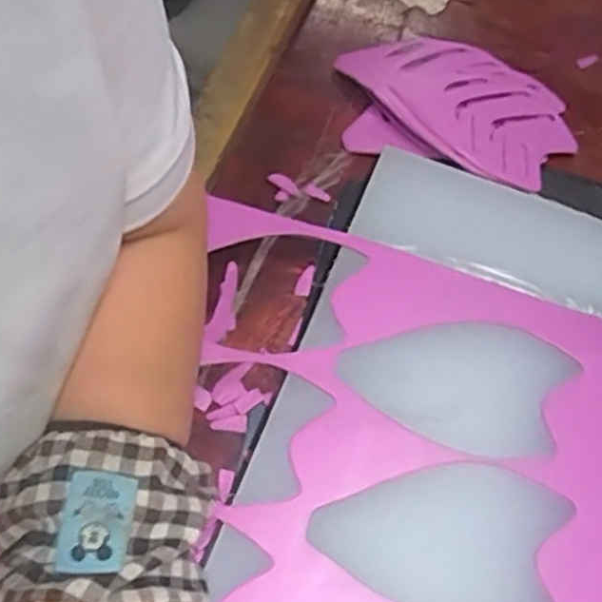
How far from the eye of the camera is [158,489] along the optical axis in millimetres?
281

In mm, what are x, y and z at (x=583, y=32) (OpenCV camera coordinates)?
(215, -204, 596)

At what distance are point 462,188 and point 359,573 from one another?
0.24m

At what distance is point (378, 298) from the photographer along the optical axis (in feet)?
1.44

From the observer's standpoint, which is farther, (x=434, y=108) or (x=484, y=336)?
(x=434, y=108)

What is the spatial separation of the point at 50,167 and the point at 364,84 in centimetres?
36.9

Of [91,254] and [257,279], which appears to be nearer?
[91,254]

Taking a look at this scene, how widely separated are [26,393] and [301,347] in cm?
19.6

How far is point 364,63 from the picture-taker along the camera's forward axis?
549 mm

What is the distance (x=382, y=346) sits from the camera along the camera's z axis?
0.43m

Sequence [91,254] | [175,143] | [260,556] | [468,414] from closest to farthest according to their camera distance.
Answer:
[91,254] < [175,143] < [260,556] < [468,414]

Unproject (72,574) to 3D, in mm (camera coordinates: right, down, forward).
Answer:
(-78, 93, 253)

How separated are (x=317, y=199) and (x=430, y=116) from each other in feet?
0.32

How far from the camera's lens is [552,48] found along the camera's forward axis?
59.5 centimetres

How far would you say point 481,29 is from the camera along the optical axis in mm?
598

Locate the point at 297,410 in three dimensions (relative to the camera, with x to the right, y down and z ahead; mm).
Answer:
(-2, 58, 404)

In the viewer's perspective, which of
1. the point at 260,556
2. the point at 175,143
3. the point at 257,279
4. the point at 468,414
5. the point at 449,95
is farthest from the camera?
the point at 449,95

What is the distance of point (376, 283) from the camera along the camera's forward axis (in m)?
0.44

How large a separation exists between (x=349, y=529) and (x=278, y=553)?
3.8 cm

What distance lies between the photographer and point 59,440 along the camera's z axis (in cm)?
28.6

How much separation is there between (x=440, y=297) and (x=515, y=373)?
0.196 ft

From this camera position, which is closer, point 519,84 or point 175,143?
point 175,143

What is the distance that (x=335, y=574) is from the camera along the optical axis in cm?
37.0
